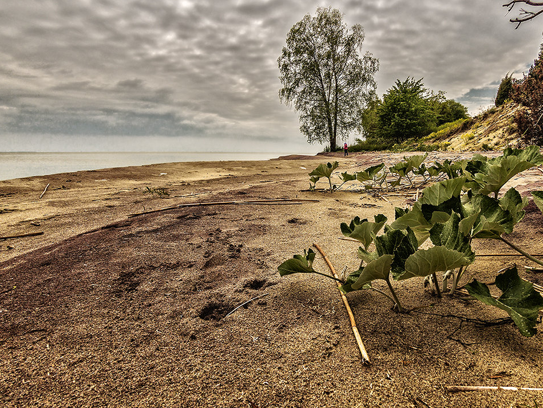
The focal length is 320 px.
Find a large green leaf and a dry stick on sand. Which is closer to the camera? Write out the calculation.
Large green leaf: pixel (512, 299), depth ≈ 73.2 cm
Dry stick on sand: pixel (228, 203), depth ≈ 237.1 cm
Compare the depths: 73.2 < 237.1
Closer: large green leaf
